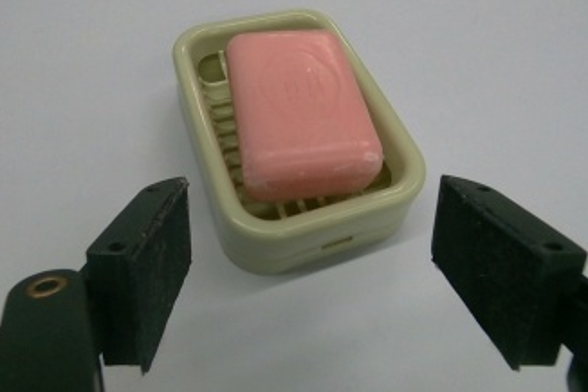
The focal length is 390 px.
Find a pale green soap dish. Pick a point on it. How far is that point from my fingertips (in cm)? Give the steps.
Where the fingertips would meet: at (304, 206), depth ≈ 11.4 cm
Pale green soap dish: at (280, 235), depth ≈ 13.7 cm
Forward = object depth - fingertip depth = 13.7 - 11.4 = 2.3 cm
Right of the fingertips ≈ -0.6 cm
Down from the fingertips ≈ 1.2 cm
Total distance = √(forward² + right² + down²) = √(2.3² + (-0.6)² + 1.2²) = 2.7 cm
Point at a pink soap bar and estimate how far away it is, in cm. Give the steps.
Location: (309, 140)
Opposite edges: (237, 121), (365, 103)
Span in the image = √((365 - 237)² + (121 - 103)²) = 129 px
Actual span ≈ 5.1 cm
Distance from the camera = focal length × actual span / span in the image = 390 × 5.1 / 129 = 15.4 cm
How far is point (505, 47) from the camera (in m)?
0.245
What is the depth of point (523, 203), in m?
0.184
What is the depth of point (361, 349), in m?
0.147
